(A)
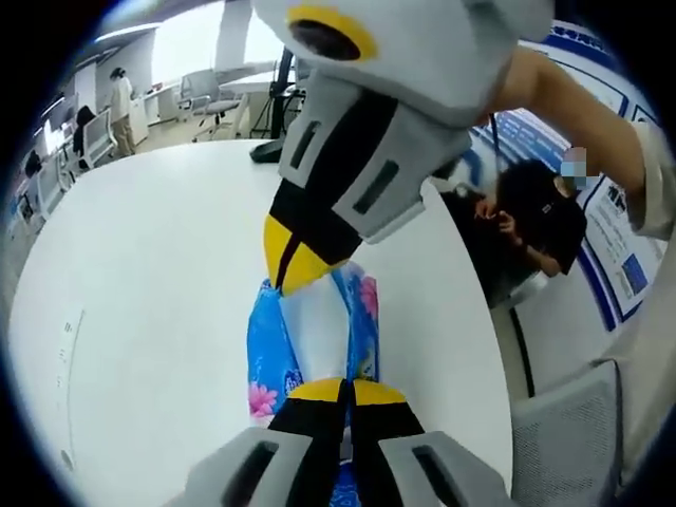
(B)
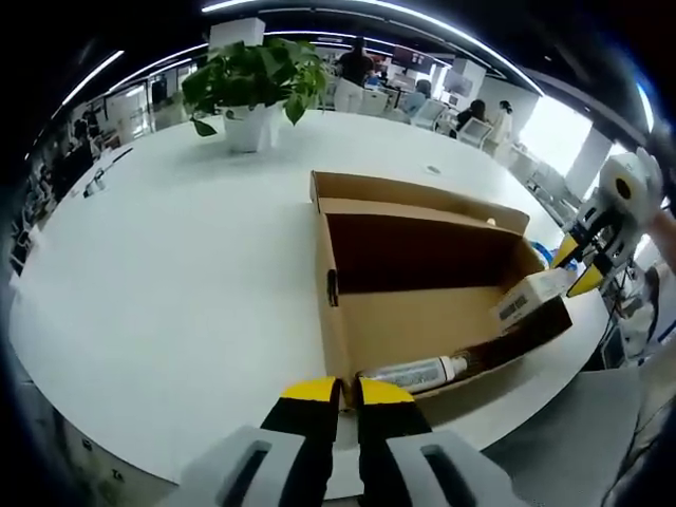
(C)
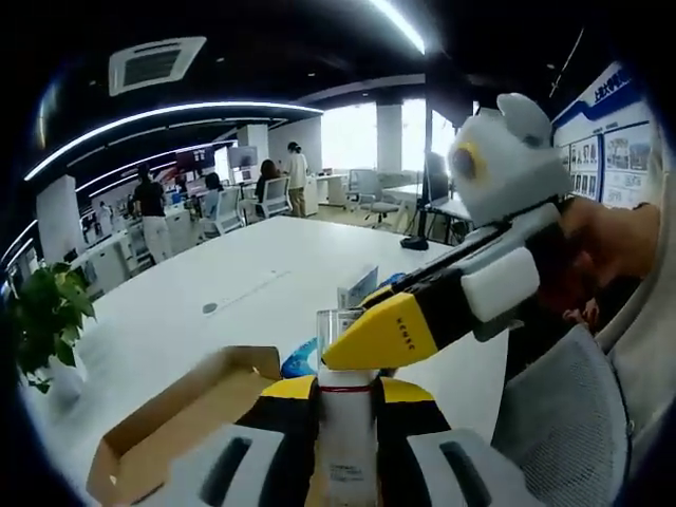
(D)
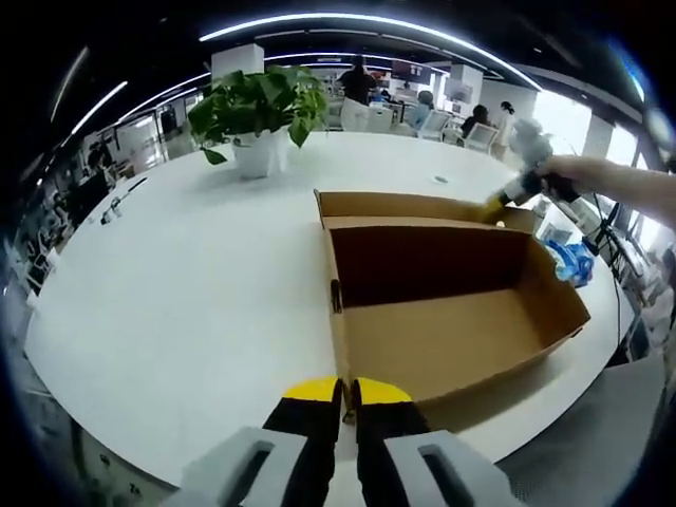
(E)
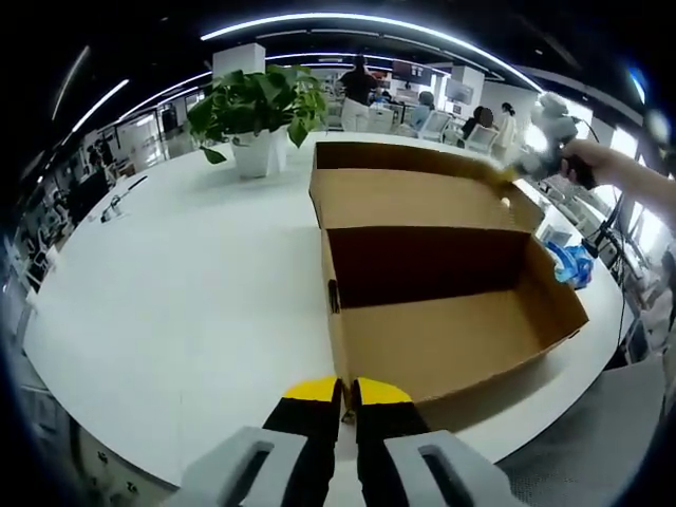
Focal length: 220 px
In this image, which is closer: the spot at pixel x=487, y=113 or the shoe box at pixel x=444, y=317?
shoe box at pixel x=444, y=317

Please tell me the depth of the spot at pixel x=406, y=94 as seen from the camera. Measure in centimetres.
232

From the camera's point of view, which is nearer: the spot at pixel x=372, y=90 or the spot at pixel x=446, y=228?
spot at pixel x=446, y=228

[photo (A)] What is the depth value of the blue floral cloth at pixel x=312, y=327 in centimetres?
21

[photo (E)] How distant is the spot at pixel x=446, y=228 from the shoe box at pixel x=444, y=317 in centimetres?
10

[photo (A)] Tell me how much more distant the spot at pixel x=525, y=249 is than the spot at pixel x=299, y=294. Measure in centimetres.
41

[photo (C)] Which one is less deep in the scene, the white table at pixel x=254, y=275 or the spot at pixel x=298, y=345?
spot at pixel x=298, y=345

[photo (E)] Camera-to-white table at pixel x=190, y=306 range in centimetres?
23

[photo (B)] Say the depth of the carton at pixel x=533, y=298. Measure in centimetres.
13

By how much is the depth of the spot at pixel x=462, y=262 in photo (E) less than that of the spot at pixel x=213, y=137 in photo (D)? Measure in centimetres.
12

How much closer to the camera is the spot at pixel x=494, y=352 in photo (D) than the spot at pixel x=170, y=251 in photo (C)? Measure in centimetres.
182

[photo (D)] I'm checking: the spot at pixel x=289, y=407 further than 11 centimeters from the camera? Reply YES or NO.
NO

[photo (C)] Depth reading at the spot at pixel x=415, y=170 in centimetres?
391

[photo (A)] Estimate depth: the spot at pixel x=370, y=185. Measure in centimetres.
8

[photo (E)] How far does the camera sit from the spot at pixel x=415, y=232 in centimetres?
21

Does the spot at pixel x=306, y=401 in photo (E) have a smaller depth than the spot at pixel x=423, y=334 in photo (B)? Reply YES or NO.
YES

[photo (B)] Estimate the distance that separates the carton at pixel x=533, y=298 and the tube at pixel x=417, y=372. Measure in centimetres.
12

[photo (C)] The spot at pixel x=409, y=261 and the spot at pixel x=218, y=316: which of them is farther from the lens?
spot at pixel x=409, y=261

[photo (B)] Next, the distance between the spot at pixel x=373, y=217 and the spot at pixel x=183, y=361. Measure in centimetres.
24

